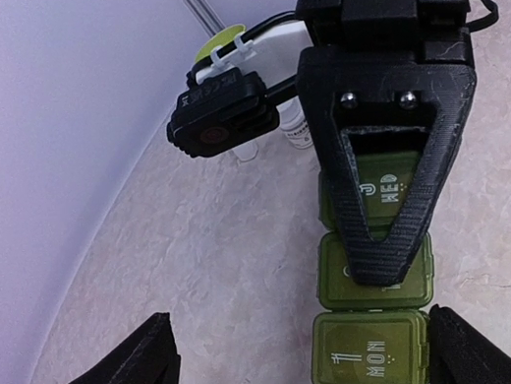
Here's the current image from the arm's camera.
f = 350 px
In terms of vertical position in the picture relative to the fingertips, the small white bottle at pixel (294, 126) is further up.
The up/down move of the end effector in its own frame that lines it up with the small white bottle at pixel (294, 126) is 5 centimeters down.
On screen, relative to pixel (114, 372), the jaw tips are higher.
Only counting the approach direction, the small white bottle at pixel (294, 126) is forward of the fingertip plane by 31 centimeters.
